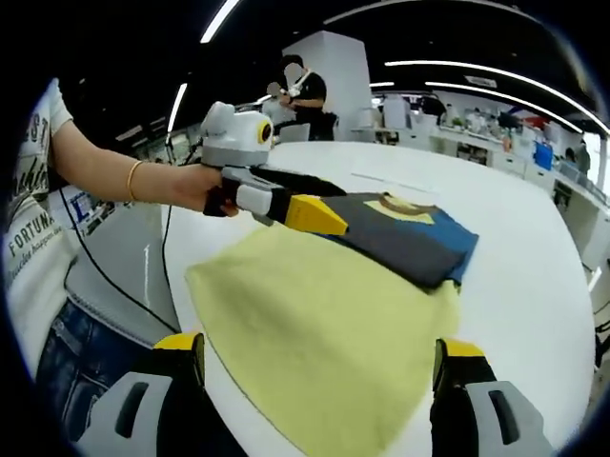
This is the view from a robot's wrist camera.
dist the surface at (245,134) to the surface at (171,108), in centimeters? My estimate is 555.2 centimeters.
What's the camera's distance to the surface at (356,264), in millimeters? Roughly 270 millimeters from the viewpoint.
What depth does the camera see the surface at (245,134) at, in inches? 6.9 inches, roughly.
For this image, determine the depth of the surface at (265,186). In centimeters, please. Roughly 16.1 centimeters from the viewpoint.
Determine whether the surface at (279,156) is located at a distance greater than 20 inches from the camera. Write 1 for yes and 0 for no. 1
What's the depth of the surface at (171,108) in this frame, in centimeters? 309.5 centimeters from the camera.
